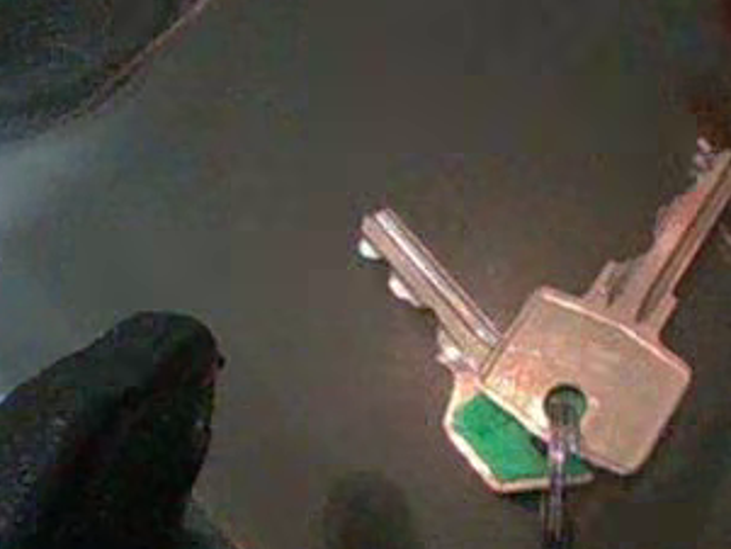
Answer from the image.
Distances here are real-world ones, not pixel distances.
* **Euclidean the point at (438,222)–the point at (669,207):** 1.5 inches.
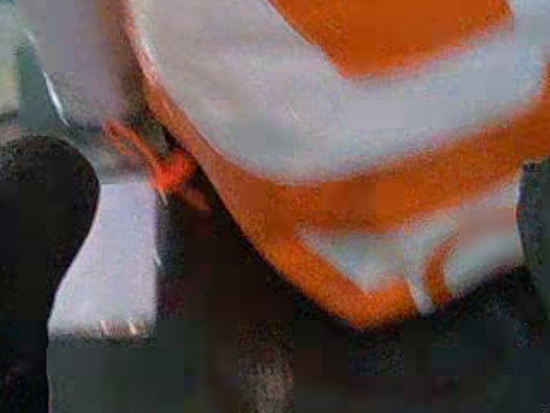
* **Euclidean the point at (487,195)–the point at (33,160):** 8.1 inches.
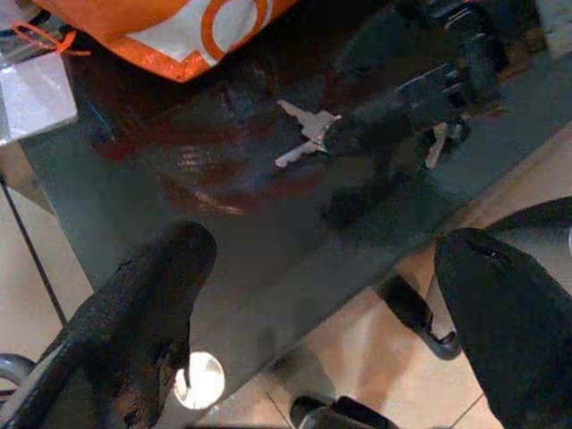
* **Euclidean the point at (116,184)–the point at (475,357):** 10.4 inches.
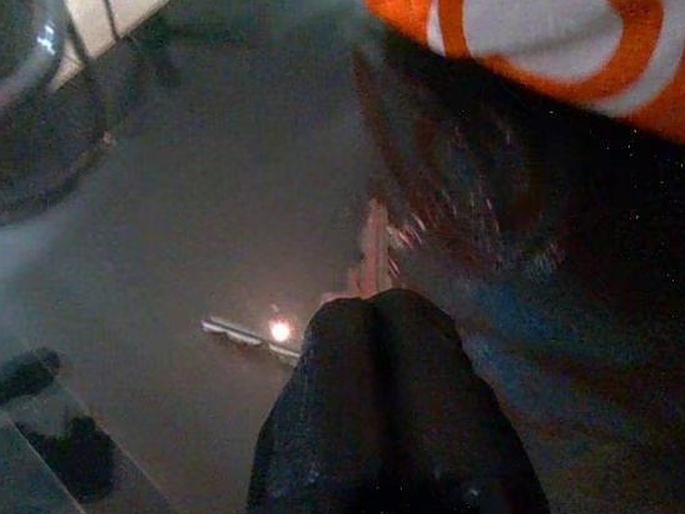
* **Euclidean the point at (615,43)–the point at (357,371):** 4.4 inches.
